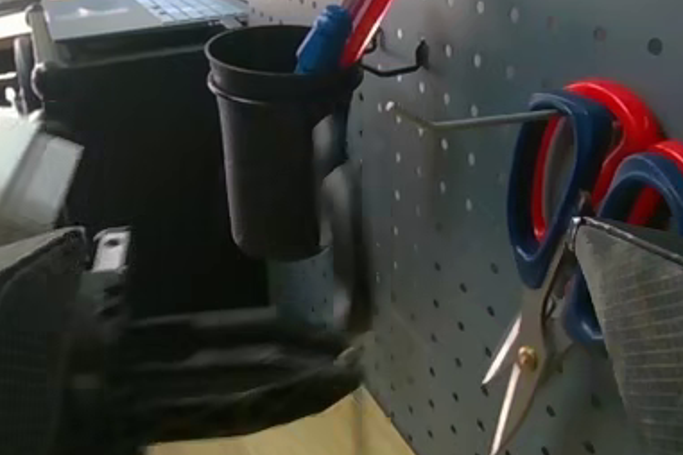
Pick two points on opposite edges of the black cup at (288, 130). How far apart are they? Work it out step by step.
True size: about 13.1 cm
Opposite edges: (281, 26), (297, 259)
Size in the image = sqrt((297 - 281)^2 + (259 - 26)^2) = 234 px
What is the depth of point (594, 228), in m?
0.10
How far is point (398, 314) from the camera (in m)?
0.44
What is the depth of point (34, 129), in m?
0.19
